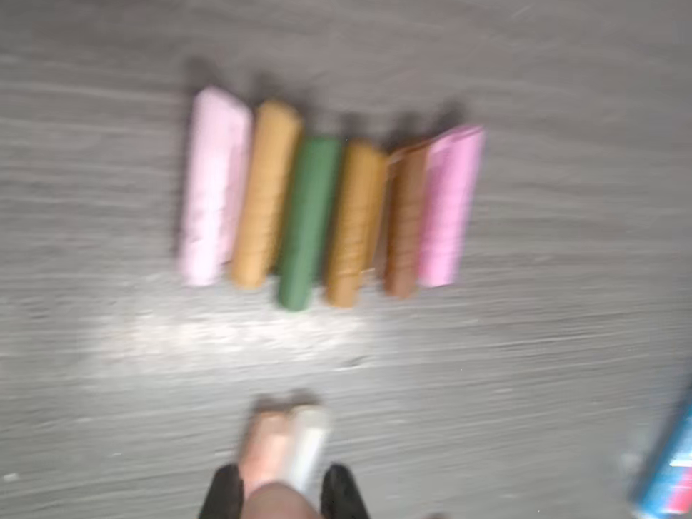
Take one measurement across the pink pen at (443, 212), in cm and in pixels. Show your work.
Physical size ≈ 5.8 cm
Opposite edges: (429, 286), (460, 127)
Size in the image = √((460 - 429)² + (286 - 127)²) = 162 px
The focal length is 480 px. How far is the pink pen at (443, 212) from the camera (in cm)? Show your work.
Distance = focal length × physical size / size in the image = 480 × 5.8 / 162 = 17.2 cm
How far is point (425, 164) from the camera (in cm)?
16.7
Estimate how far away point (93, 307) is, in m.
0.162
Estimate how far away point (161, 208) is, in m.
0.156
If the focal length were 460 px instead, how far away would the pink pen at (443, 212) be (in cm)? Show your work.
Distance = focal length × physical size / size in the image = 460 × 5.8 / 162 = 16.5 cm
